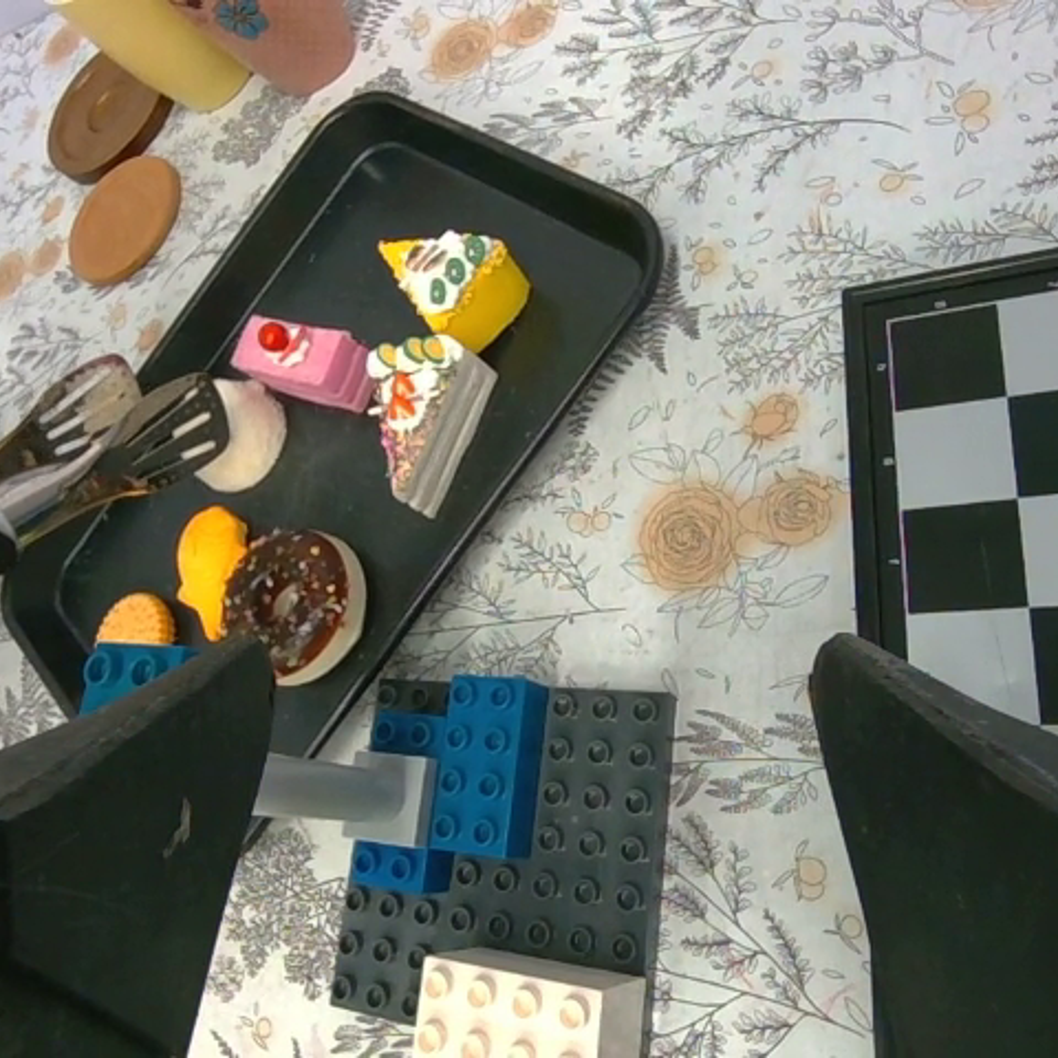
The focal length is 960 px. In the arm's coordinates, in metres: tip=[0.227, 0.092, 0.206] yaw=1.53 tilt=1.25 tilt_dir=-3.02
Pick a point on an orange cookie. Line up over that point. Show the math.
Orange cookie: at (150, 618)
Spot straight below the gripper: (814, 772)
Offset right in the picture ≈ -0.308 m
Offset up in the picture ≈ 0.085 m
Picture right, in the arm's axes = (cos(yaw), sin(yaw)) = (cos(1.53), sin(1.53)) = (0.041, 0.999)
Picture up, in the arm's axes = (-sin(yaw), cos(yaw)) = (-0.999, 0.041)
Move = offset right * picture right + offset up * picture up = -0.308 * (0.041, 0.999) + 0.085 * (-0.999, 0.041) = (-0.098, -0.304) m
Goal = tip + move = (0.227, 0.092) + (-0.098, -0.304) = (0.129, -0.212) m
Length of the move = sqrt((-0.098)^2 + (-0.304)^2) = 0.319 m
Lined up already (within 0.02 m)? 0.319 >= 0.02, so no
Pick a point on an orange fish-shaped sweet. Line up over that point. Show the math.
Orange fish-shaped sweet: at (210, 549)
Spot straight below the gripper: (814, 772)
Offset right in the picture ≈ -0.270 m
Offset up in the picture ≈ 0.113 m
Picture right, in the arm's axes = (cos(yaw), sin(yaw)) = (cos(1.53), sin(1.53)) = (0.041, 0.999)
Picture up, in the arm's axes = (-sin(yaw), cos(yaw)) = (-0.999, 0.041)
Move = offset right * picture right + offset up * picture up = -0.270 * (0.041, 0.999) + 0.113 * (-0.999, 0.041) = (-0.124, -0.265) m
Goal = tip + move = (0.227, 0.092) + (-0.124, -0.265) = (0.103, -0.173) m
Length of the move = sqrt((-0.124)^2 + (-0.265)^2) = 0.293 m
Lined up already (within 0.02 m)? 0.293 >= 0.02, so no
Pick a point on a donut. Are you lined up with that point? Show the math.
Donut: at (294, 589)
Spot straight below the gripper: (814, 772)
Offset right in the picture ≈ -0.212 m
Offset up in the picture ≈ 0.084 m
Picture right, in the arm's axes = (cos(yaw), sin(yaw)) = (cos(1.53), sin(1.53)) = (0.041, 0.999)
Picture up, in the arm's axes = (-sin(yaw), cos(yaw)) = (-0.999, 0.041)
Move = offset right * picture right + offset up * picture up = -0.212 * (0.041, 0.999) + 0.084 * (-0.999, 0.041) = (-0.093, -0.208) m
Goal = tip + move = (0.227, 0.092) + (-0.093, -0.208) = (0.134, -0.116) m
Length of the move = sqrt((-0.093)^2 + (-0.208)^2) = 0.228 m
Lined up (within 0.02 m)? 0.228 >= 0.02, so no
